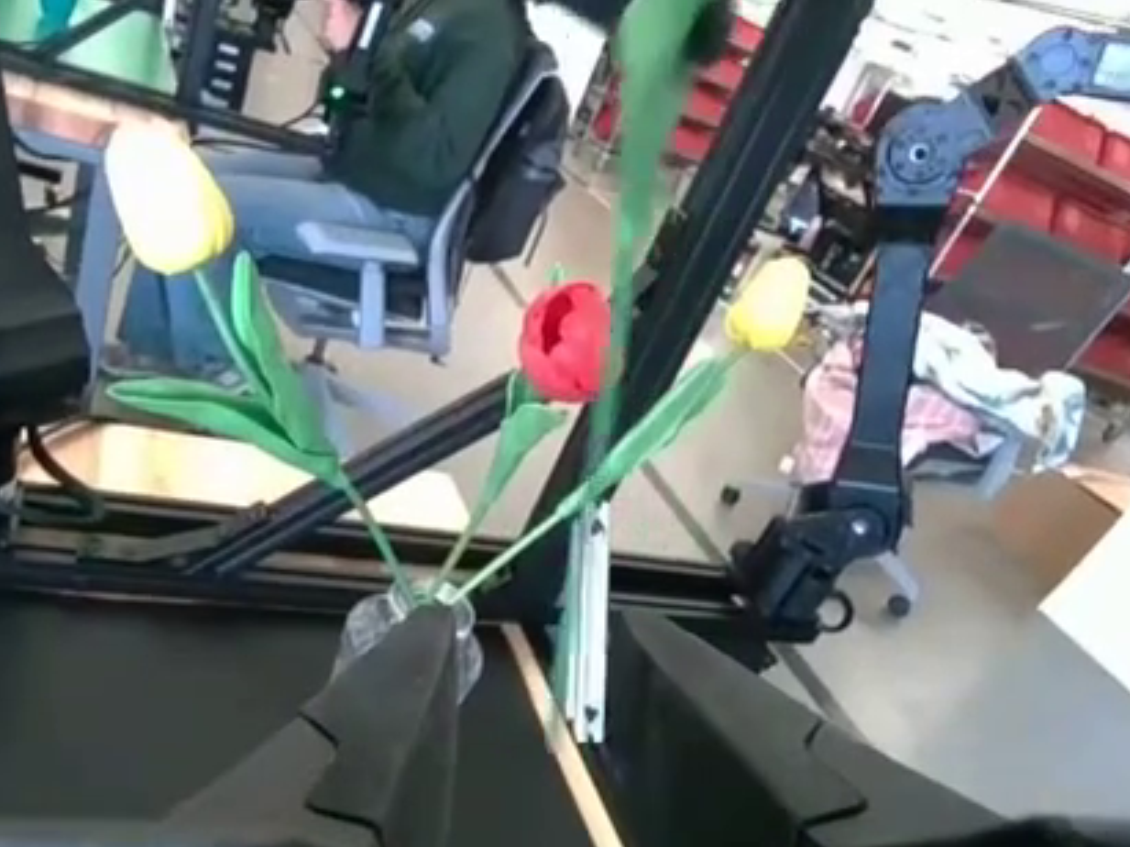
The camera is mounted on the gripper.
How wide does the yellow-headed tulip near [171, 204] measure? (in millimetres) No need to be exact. 32 millimeters
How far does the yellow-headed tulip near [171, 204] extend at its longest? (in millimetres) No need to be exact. 47 millimeters
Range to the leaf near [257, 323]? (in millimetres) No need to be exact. 304 millimeters
